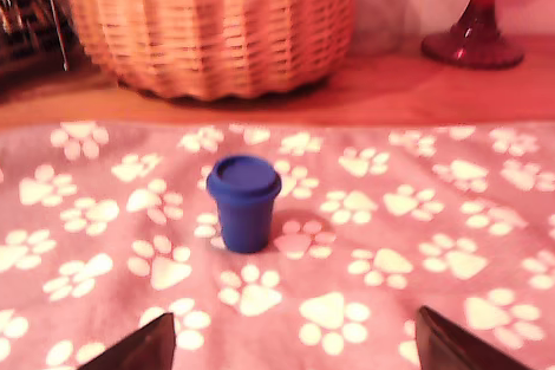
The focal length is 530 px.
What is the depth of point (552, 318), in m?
0.235
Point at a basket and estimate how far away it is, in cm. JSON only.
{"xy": [206, 1], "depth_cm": 34.9}
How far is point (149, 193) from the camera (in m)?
0.301
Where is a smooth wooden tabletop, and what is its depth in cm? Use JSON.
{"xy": [550, 85], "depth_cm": 44.5}
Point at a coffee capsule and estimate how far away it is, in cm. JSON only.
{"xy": [243, 201], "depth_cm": 24.4}
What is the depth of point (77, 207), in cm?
29.9
